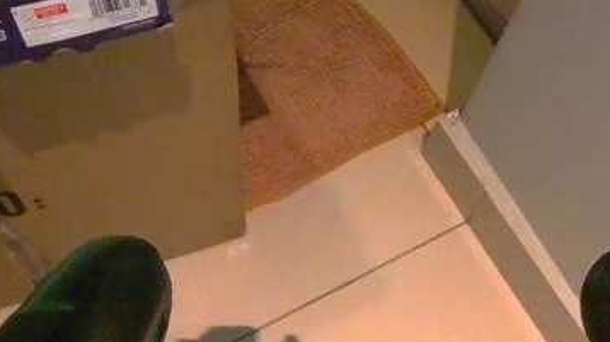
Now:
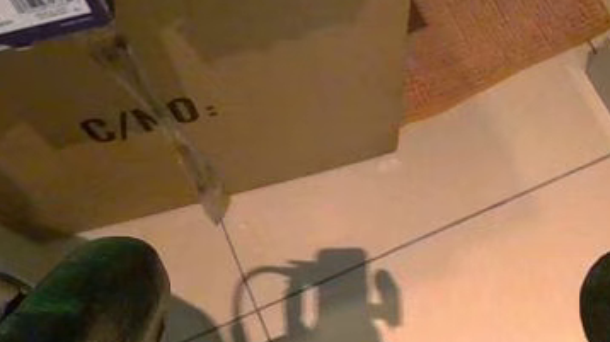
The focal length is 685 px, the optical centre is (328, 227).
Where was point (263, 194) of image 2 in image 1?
hidden
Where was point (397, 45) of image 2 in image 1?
[231, 134]
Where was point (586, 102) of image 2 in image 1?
[425, 181]
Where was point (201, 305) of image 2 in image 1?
out of view
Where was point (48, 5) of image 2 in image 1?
out of view
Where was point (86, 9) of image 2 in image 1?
out of view
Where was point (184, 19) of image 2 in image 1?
out of view
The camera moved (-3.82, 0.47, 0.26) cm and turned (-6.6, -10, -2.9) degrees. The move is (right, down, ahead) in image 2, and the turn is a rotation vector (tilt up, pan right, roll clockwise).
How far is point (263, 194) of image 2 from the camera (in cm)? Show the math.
Same point in image 1: hidden, so can't triangulate
Depth by eye ≈ 87.7 cm
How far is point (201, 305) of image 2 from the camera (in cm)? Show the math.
Same point in image 1: out of view, so can't triangulate
Depth by eye ≈ 85.2 cm
